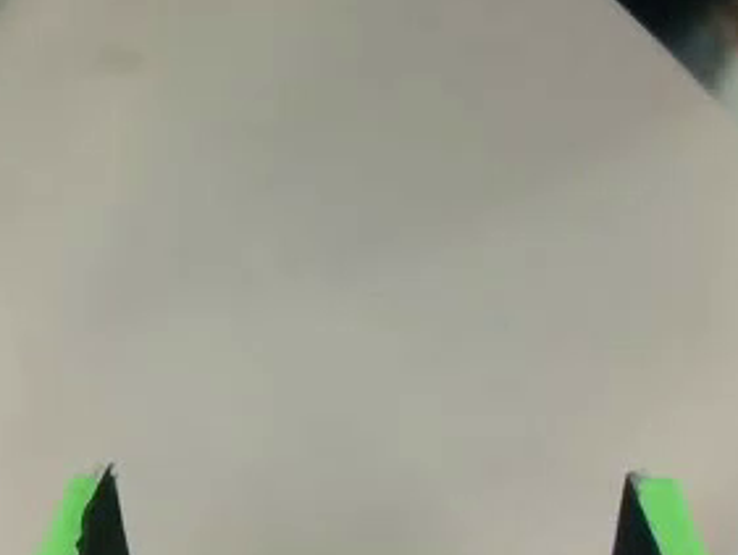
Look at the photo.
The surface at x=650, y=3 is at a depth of 0.657 m.
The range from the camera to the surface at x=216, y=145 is 0.474 m.
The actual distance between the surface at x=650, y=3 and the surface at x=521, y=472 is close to 0.382 m.
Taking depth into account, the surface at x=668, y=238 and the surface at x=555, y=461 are 0.133 m apart.
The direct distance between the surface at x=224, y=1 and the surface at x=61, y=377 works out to 0.217 m.
